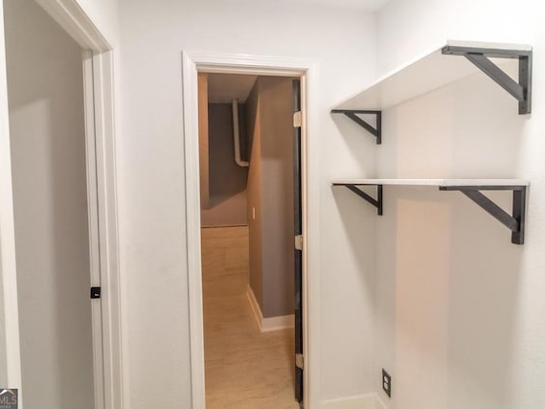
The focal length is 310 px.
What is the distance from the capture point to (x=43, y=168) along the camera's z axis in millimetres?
1459

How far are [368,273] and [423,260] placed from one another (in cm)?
45

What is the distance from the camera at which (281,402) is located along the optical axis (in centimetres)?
203

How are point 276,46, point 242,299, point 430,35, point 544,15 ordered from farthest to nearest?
point 242,299 → point 276,46 → point 430,35 → point 544,15

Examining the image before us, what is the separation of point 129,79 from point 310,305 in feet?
5.09

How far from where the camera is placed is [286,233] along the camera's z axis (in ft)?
9.44

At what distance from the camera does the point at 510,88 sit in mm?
984

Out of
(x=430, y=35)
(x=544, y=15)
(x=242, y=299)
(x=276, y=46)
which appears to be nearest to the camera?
(x=544, y=15)

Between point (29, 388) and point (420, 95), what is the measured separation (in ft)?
7.82

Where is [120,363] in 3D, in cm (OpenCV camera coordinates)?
(-71, 74, 141)

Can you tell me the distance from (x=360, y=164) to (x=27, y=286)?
6.16 ft

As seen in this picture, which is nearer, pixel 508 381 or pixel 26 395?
pixel 508 381

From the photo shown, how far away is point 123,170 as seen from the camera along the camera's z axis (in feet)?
4.89

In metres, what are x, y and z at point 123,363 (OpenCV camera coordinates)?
(-0.71, 0.76, 1.44)

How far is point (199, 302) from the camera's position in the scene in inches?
64.1

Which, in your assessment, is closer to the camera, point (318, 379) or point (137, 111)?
point (137, 111)

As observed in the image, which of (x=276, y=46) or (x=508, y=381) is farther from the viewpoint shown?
(x=276, y=46)

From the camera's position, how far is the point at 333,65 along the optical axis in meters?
1.77

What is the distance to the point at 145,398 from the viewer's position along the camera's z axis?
1570mm

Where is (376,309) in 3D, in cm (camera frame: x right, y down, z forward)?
(64, 64, 189)

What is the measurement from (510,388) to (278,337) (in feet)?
6.51

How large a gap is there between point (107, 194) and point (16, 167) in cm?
51

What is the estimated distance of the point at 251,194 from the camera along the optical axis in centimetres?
369
